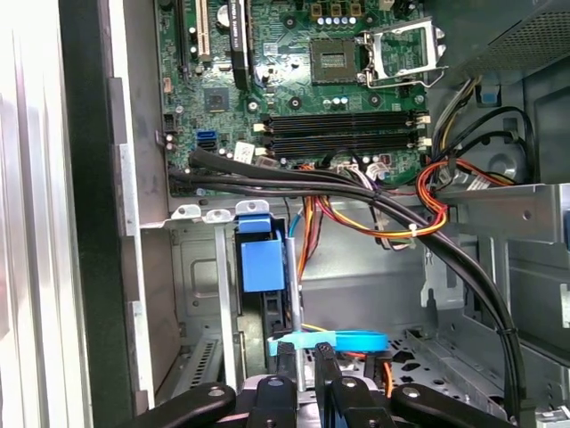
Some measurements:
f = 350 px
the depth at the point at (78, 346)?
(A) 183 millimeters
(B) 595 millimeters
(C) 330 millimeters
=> (C) 330 millimeters
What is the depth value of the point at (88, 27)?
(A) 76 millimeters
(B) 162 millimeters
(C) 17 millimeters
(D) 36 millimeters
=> (B) 162 millimeters
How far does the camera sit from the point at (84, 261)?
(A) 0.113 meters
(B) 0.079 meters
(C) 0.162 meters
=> (C) 0.162 meters
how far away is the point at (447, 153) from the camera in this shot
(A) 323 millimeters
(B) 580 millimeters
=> (A) 323 millimeters
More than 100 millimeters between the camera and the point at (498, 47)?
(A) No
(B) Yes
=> (B) Yes
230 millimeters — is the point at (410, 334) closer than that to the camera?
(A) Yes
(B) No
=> (B) No
